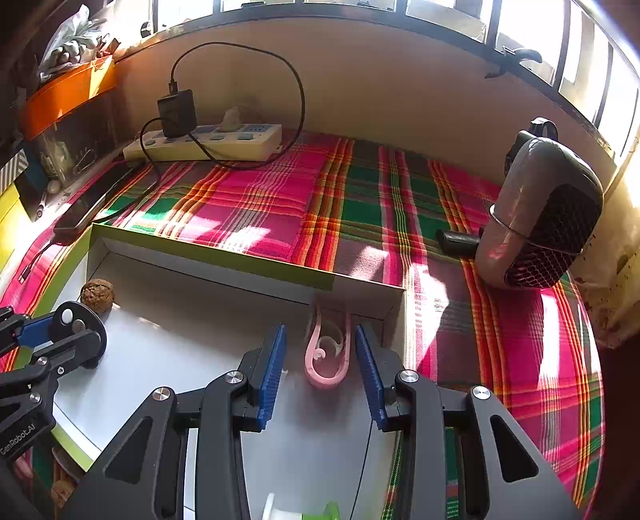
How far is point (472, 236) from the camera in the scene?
0.202 m

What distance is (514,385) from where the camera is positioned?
0.120 meters

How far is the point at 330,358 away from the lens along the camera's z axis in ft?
0.386

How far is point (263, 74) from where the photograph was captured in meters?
0.279

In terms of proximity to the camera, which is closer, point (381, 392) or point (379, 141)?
point (381, 392)

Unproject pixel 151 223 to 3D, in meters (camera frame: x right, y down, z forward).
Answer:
(-0.156, -0.042, 0.189)

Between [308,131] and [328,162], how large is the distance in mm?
111

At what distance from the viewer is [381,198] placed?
23.9 centimetres

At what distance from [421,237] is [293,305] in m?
0.132

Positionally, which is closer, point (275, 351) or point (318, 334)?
point (275, 351)

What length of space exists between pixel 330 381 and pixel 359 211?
0.158m

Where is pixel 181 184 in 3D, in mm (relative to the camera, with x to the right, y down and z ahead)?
(-154, -94, 234)

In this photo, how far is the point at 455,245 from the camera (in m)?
0.195

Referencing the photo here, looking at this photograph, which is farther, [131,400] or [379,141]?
[379,141]

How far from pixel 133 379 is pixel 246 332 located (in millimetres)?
82

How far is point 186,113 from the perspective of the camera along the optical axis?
26.0 cm

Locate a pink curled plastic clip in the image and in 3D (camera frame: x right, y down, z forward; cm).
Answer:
(325, 360), at (0.4, 4.6, 11.7)

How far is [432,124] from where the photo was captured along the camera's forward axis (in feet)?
0.959
